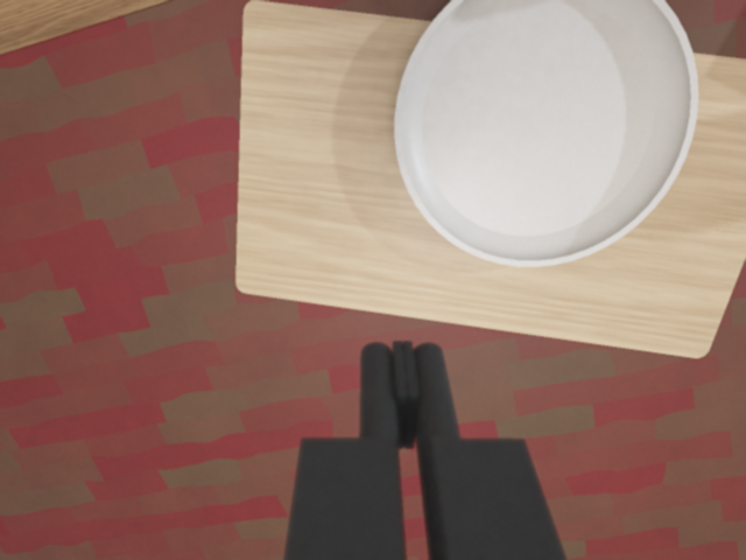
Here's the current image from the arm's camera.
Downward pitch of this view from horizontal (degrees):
71
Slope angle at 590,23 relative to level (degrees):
0
